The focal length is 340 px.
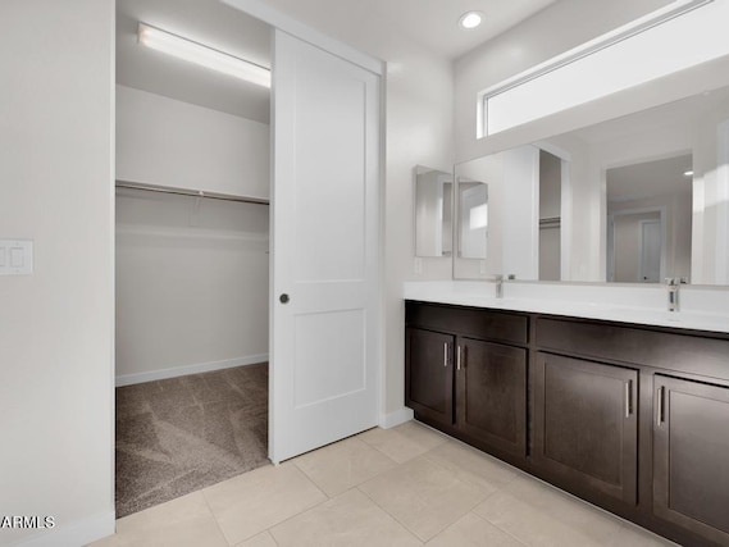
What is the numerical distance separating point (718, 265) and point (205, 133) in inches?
157

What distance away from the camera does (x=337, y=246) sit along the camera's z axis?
87.0 inches

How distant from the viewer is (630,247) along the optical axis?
1.90m

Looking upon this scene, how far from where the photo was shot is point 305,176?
2064 mm

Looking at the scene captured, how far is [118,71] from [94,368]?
2.61m

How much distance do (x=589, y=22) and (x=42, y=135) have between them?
2.80 m

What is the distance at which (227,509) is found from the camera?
160 centimetres

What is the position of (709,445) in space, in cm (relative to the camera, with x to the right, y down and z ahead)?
(127, 63, 124)

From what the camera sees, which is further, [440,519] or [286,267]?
[286,267]

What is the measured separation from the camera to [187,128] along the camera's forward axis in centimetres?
333

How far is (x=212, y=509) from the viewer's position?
160 cm

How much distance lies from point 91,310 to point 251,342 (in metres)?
2.64

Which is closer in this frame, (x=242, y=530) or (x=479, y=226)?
(x=242, y=530)

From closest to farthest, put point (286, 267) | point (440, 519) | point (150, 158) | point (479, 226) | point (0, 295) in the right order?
point (0, 295) → point (440, 519) → point (286, 267) → point (479, 226) → point (150, 158)

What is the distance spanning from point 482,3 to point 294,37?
1216mm

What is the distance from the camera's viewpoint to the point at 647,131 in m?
1.84

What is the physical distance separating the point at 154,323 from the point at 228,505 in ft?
7.52

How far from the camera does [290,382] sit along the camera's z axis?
202 cm

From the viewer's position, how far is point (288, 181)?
78.7 inches

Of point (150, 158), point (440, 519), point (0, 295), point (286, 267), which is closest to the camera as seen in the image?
point (0, 295)

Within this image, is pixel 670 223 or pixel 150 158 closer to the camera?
pixel 670 223

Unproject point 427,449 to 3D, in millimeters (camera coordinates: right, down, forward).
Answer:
(396, 1100, 2129)

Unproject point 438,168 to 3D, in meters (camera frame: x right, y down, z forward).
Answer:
(0.59, -0.84, 2.70)
